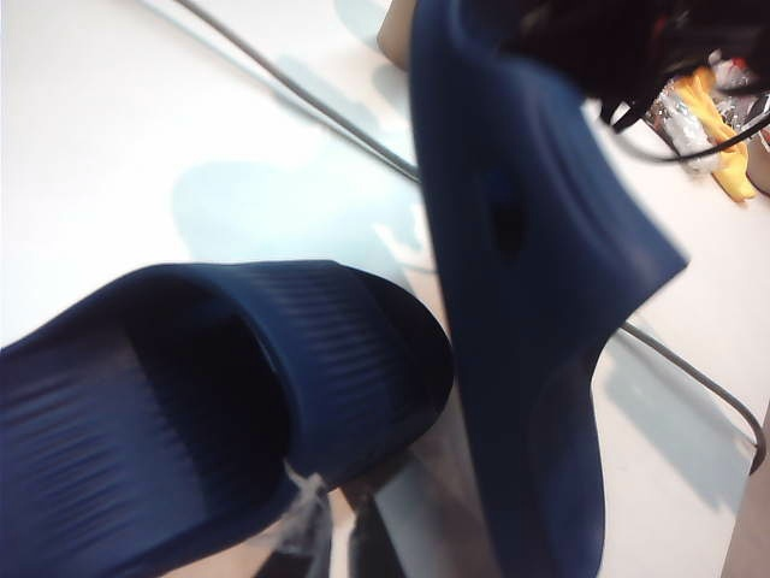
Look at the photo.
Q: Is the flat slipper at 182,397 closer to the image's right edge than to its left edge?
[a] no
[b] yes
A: a
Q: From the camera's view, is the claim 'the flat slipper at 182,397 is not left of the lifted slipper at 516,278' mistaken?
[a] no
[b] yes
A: b
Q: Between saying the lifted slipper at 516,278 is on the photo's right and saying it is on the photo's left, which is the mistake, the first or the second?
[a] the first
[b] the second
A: b
